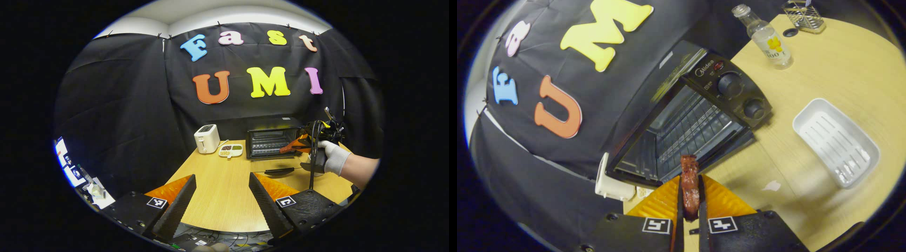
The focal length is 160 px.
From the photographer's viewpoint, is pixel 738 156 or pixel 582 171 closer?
pixel 738 156

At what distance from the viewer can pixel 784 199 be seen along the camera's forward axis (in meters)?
0.163

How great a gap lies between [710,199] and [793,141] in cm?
20.0

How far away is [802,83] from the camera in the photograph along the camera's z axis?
0.751 ft

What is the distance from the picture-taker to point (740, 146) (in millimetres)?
269

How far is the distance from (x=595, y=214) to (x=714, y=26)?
1088mm

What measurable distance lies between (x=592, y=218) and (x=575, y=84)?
717 millimetres

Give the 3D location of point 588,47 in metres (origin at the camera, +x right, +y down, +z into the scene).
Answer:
(-0.378, -0.350, 0.437)

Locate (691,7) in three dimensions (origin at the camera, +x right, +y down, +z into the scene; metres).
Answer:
(0.031, -0.504, 0.400)

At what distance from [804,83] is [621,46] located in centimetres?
59.9

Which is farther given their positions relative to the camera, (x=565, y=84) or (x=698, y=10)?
(x=565, y=84)

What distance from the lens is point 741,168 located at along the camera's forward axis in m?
0.265

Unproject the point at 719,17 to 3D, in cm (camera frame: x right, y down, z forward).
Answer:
(14.8, -48.1, 43.2)

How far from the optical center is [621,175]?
0.282 meters

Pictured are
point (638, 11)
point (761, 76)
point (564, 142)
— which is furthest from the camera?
point (564, 142)

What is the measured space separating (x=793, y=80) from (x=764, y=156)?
8.05 inches

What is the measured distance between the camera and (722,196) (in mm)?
95

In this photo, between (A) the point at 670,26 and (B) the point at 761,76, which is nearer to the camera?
(B) the point at 761,76

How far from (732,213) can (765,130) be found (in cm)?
23.1

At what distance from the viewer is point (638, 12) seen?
394 millimetres

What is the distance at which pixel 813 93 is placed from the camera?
0.663 feet

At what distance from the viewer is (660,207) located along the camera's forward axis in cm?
8.4

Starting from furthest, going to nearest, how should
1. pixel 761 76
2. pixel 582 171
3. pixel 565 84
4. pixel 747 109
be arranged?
pixel 582 171 > pixel 565 84 > pixel 761 76 > pixel 747 109
